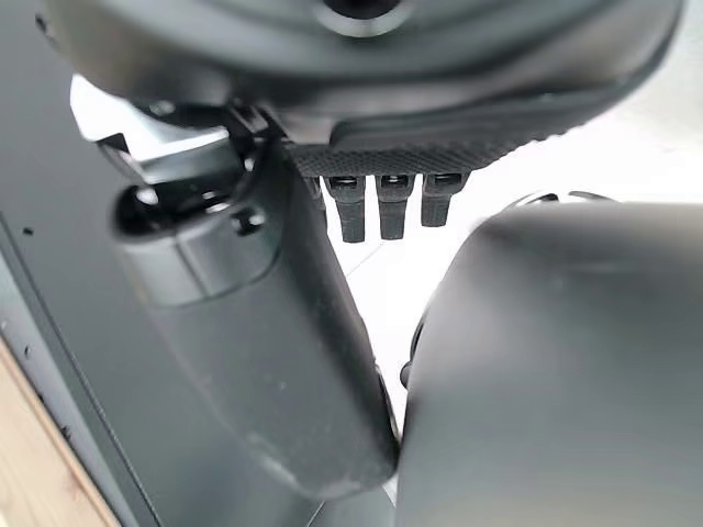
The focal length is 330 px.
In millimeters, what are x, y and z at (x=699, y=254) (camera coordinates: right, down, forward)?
(77, -5, 73)

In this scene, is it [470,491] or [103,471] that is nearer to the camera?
[470,491]

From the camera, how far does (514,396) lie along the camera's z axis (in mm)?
87

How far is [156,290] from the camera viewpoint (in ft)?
0.201

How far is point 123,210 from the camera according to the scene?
0.212 feet

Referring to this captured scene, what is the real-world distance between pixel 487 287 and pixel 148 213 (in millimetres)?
92

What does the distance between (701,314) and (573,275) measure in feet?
0.086

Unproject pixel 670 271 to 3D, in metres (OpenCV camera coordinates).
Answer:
(0.073, -0.001, 0.075)

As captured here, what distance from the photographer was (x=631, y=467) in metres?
0.066

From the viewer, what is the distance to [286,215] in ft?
0.214

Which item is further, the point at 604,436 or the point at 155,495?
the point at 155,495

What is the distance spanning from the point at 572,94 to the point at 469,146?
0.064 ft

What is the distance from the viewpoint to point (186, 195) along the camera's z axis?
63mm

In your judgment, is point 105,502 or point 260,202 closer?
point 260,202

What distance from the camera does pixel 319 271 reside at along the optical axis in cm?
7.3

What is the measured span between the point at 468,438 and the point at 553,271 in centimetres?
5.1

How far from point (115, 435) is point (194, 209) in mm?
372

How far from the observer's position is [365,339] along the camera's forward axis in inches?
3.47

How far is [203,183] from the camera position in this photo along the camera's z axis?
0.062 metres

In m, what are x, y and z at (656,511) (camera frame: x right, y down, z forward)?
(0.048, 0.037, 0.051)

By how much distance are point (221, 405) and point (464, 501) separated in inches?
2.49
